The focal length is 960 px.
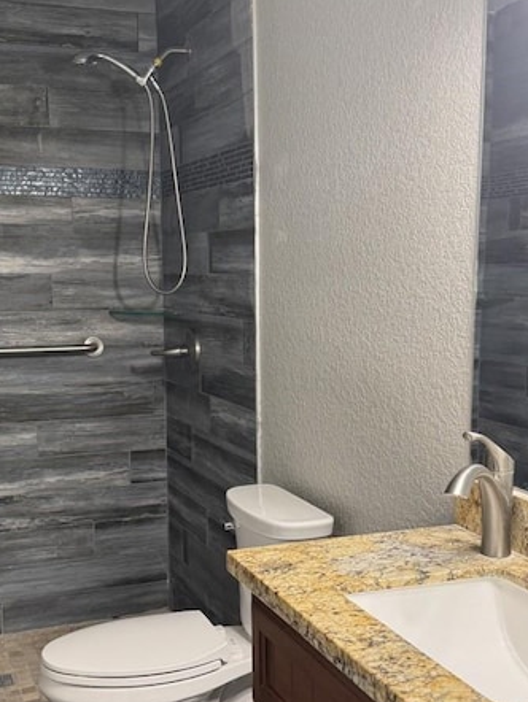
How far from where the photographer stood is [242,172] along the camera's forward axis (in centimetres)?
282

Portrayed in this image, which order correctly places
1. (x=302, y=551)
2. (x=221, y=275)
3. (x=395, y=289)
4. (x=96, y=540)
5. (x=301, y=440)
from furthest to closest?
(x=96, y=540), (x=221, y=275), (x=301, y=440), (x=395, y=289), (x=302, y=551)

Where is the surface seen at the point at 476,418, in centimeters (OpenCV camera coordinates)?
(41, 13, 186)

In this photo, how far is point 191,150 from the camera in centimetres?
322

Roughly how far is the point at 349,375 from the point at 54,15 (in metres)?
1.85

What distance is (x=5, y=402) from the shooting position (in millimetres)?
3413

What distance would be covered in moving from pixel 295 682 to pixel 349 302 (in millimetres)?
1048

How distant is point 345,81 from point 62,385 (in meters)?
1.71

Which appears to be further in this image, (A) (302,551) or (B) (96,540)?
(B) (96,540)

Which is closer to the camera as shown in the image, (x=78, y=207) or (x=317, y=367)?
(x=317, y=367)

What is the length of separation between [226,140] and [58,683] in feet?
5.35

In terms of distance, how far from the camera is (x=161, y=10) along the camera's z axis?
135 inches

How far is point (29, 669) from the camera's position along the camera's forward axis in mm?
3116

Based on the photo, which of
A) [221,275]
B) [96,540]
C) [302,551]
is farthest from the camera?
[96,540]

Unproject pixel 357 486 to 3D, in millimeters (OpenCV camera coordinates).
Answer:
(222, 326, 2288)

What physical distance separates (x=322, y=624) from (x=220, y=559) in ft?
6.00

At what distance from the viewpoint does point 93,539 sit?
3570mm

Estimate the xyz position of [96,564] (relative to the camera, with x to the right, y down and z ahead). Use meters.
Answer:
(-0.64, 0.81, 3.58)

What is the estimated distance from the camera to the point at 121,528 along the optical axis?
11.8ft

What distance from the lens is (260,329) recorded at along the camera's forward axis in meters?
2.77

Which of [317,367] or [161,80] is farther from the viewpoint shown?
[161,80]

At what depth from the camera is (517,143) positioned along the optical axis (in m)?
1.72

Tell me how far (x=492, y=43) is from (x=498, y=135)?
0.17 m
